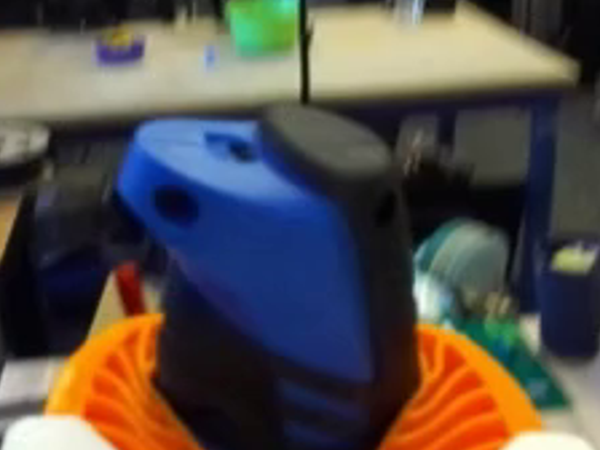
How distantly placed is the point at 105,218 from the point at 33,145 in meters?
1.331

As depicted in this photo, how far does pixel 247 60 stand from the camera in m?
2.600

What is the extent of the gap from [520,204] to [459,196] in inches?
5.92

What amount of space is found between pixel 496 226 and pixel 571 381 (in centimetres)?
160.5

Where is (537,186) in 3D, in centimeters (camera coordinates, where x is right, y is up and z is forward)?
(57.0, 9.2, 238.7)

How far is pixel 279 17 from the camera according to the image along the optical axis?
8.652 feet

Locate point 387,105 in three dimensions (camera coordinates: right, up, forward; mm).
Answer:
(203, 279, 2322)

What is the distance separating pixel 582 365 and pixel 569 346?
2.4 cm

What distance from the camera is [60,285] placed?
8.957 feet

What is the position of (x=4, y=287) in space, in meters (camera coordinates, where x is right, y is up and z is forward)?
(-0.518, -0.111, 1.695)

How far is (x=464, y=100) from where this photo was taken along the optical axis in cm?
233.1

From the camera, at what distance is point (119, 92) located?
236.1cm

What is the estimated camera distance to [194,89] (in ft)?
7.762

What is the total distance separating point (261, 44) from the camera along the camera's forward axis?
104.31 inches

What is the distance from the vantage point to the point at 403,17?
302.2 cm

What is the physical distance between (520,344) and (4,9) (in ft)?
13.223

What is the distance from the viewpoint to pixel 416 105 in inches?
91.51
